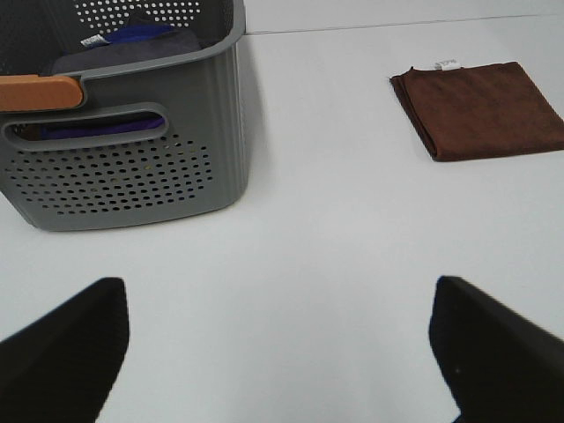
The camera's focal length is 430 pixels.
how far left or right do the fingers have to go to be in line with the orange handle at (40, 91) left by 15.5 centimeters
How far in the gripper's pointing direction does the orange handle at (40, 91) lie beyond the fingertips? about 19.3 centimeters
